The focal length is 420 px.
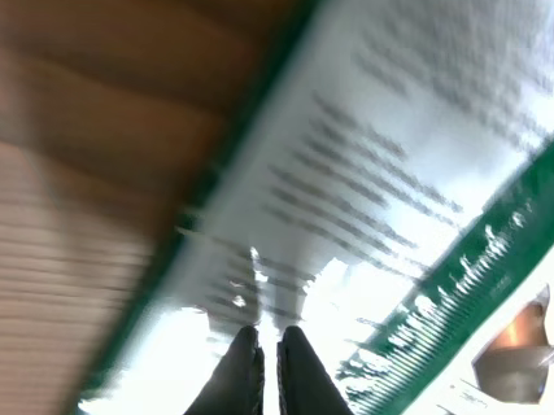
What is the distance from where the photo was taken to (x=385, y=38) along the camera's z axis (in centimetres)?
7.7

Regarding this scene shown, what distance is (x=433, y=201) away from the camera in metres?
0.091

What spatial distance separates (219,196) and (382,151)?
3.4 cm

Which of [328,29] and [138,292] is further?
[138,292]

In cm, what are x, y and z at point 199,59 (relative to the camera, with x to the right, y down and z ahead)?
(-1.5, -2.8, 7.8)

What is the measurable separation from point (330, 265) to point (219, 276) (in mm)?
25

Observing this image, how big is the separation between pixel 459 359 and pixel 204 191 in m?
0.078

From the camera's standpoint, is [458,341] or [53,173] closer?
[53,173]

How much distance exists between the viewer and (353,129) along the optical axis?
8.3cm

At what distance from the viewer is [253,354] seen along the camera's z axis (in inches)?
3.14

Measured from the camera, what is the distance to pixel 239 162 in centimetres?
8.4

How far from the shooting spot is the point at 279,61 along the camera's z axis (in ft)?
0.257

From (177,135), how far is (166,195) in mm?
13

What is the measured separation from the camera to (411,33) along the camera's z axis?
77mm

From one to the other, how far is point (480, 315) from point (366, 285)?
0.030 meters

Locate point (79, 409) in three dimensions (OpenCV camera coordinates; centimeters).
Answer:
(-5.2, 5.4, 11.1)

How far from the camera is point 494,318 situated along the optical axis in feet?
0.343

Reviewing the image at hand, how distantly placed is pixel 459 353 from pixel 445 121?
6.1 cm

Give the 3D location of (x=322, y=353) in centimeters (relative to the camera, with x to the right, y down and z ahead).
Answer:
(1.1, 3.6, 10.5)

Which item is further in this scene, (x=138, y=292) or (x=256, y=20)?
(x=138, y=292)

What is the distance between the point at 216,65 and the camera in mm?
79
